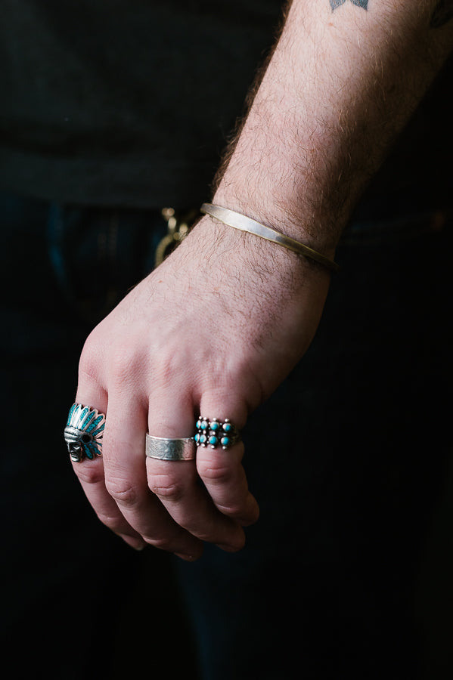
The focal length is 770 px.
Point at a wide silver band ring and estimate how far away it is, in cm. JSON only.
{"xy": [170, 448], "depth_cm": 34.3}
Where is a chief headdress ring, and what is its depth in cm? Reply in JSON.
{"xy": [84, 432], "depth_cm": 36.8}
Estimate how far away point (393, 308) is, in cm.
47.4
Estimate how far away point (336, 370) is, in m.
0.473
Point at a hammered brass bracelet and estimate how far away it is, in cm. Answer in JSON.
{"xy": [265, 233], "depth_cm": 35.5}
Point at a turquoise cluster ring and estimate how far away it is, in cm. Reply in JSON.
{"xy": [215, 433], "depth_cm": 33.9}
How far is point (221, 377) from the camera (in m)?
0.340
